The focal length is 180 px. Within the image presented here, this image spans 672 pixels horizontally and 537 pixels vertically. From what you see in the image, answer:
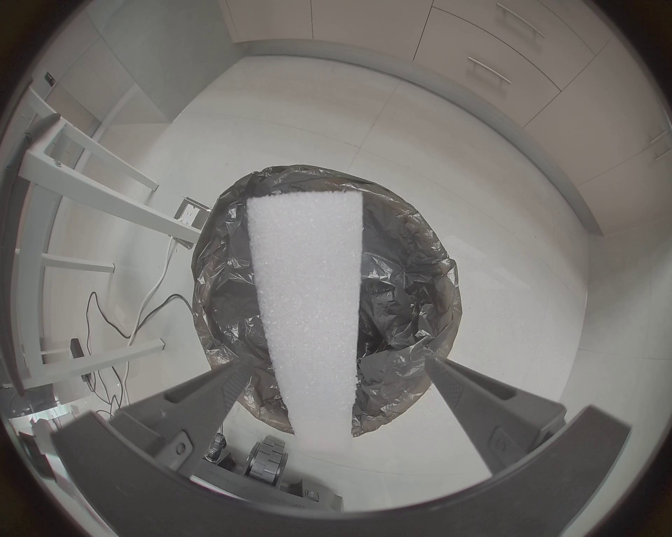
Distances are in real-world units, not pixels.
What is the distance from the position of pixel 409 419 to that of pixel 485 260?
1.497 feet

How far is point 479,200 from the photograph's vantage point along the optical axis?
16.63 inches

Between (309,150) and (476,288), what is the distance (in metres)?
0.564

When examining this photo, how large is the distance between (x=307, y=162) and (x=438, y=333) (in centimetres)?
46.1

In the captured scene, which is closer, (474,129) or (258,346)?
(258,346)

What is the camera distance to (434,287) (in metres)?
0.154

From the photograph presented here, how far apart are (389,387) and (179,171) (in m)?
0.735

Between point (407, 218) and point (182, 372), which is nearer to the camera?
point (407, 218)

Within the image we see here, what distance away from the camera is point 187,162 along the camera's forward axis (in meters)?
0.419

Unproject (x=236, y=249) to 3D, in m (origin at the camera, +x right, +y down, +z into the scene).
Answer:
(-0.084, -0.017, 0.140)

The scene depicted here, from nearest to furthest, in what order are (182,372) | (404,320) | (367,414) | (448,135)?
(367,414) → (404,320) → (182,372) → (448,135)

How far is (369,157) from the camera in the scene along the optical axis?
0.426 metres

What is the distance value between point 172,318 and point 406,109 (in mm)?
933

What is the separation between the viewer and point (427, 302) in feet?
0.516

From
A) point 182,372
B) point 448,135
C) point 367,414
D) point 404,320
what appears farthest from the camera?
point 448,135

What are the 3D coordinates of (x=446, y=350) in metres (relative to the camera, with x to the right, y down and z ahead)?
(0.098, 0.073, 0.137)

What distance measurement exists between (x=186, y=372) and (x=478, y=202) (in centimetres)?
93.6

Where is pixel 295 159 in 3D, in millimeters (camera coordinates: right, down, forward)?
(-105, -284, 421)

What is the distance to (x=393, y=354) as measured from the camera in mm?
157

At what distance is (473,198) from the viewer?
42.2 cm

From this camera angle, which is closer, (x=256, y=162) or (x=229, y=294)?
(x=229, y=294)

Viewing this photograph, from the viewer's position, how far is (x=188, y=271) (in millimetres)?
380

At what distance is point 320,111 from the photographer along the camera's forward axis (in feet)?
1.453
